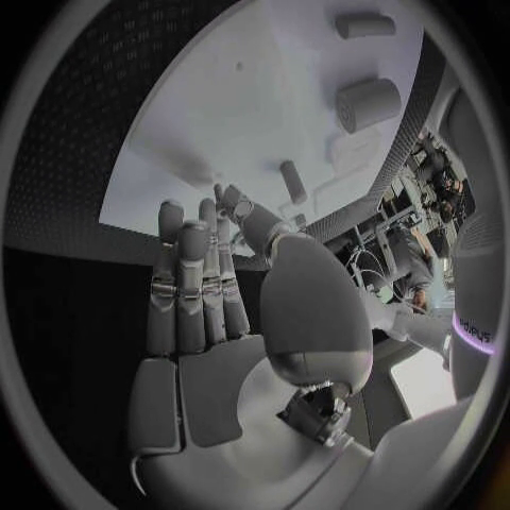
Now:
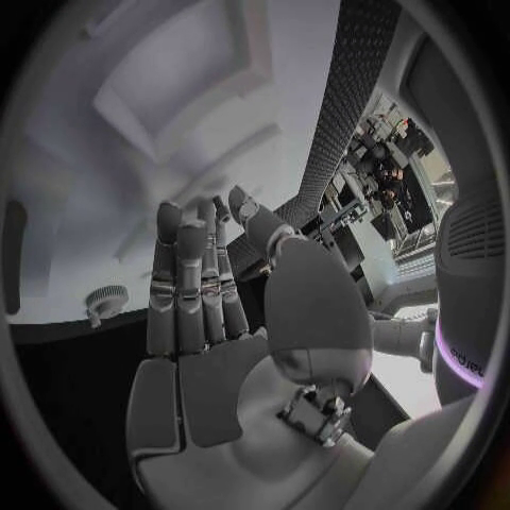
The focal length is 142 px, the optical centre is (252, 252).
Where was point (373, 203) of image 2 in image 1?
[430, 214]
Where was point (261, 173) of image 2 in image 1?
[355, 181]
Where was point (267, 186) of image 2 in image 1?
[355, 187]
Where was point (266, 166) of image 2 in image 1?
[358, 177]
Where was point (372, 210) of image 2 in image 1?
[428, 222]
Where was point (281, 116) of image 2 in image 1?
[370, 158]
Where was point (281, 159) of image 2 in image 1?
[365, 175]
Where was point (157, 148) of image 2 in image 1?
[331, 165]
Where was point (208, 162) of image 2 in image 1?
[341, 173]
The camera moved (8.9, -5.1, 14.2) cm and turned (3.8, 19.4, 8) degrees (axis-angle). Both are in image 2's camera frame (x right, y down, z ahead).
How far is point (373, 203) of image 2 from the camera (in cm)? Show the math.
Match in image 1: (430, 214)
Lens distortion: too large to triangulate
Estimated depth ≈ 226.0 cm
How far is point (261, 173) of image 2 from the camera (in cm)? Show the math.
Match in image 1: (355, 181)
Lens distortion: too large to triangulate
Estimated depth ≈ 13.6 cm
